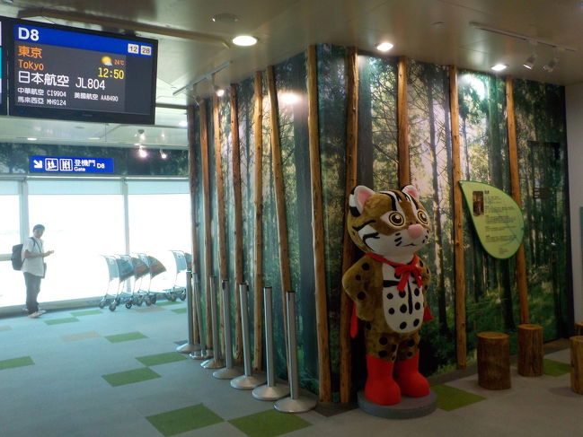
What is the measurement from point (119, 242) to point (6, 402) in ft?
19.4

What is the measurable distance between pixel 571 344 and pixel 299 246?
98.1 inches

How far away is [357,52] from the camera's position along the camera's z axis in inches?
180

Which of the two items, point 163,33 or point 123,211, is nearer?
point 163,33

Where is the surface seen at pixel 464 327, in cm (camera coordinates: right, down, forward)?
(168, 105, 518)

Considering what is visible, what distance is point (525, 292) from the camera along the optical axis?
5697 mm

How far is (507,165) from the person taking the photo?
5.74 meters

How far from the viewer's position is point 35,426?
4260mm

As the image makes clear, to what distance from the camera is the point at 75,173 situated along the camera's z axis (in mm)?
9793

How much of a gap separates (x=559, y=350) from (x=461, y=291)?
1.75m

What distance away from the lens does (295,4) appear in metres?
3.58

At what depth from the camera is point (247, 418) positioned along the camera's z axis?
14.1ft

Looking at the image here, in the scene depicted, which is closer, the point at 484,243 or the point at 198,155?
the point at 484,243

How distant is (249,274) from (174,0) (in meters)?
2.92

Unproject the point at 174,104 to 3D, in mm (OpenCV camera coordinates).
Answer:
(-1409, -1376, 6444)

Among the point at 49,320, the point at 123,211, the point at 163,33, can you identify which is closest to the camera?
the point at 163,33

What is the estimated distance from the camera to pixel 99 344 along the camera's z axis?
6.96 m

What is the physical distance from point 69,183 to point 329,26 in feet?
24.5

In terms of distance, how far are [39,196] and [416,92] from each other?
753 centimetres

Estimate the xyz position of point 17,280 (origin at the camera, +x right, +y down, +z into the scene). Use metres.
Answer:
(-4.95, 1.12, 9.65)

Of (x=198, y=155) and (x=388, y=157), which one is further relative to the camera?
(x=198, y=155)

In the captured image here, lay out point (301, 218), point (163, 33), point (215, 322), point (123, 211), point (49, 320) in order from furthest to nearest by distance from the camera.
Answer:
point (123, 211) → point (49, 320) → point (215, 322) → point (301, 218) → point (163, 33)

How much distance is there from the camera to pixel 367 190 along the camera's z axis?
4180 mm
